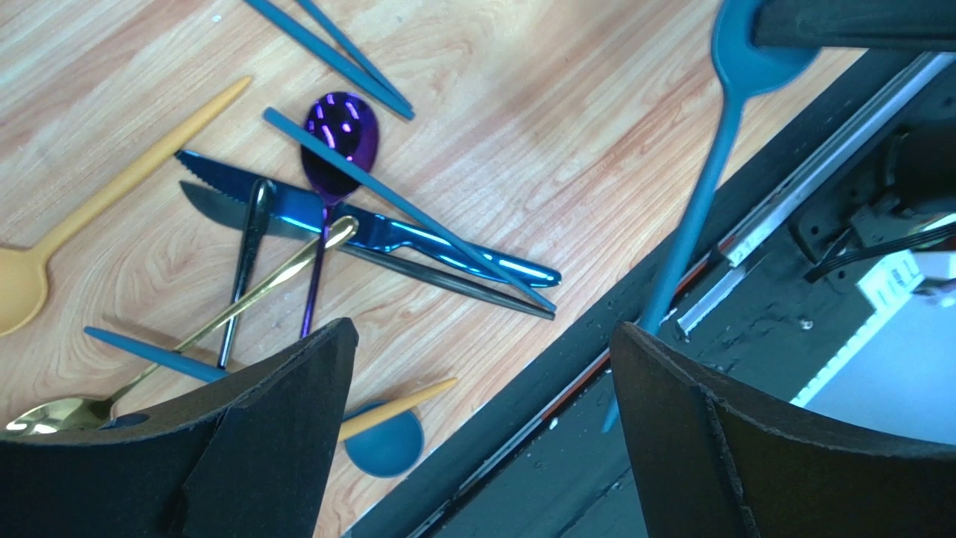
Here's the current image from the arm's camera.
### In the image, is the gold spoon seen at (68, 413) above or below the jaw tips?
Below.

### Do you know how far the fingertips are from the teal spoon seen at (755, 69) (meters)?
0.133 metres.

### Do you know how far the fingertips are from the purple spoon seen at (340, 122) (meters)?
0.153 metres.

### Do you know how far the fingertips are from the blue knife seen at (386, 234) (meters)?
0.134 metres.

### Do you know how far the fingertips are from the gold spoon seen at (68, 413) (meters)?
0.218 metres.

